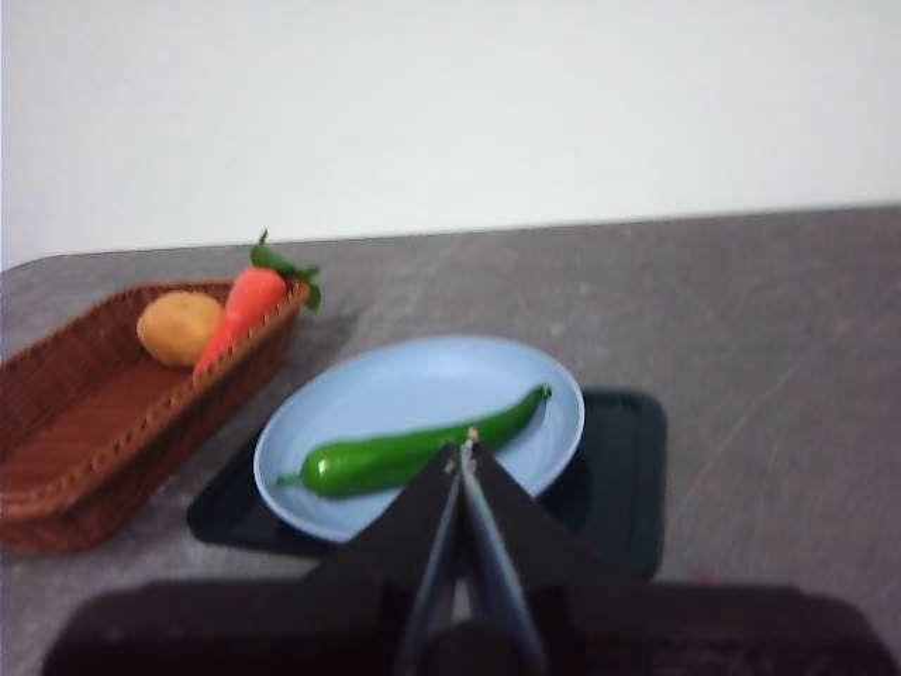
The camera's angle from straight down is 63°.
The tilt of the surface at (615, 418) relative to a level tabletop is 2°.
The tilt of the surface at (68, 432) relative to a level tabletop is 2°.
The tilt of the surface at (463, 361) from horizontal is 36°.
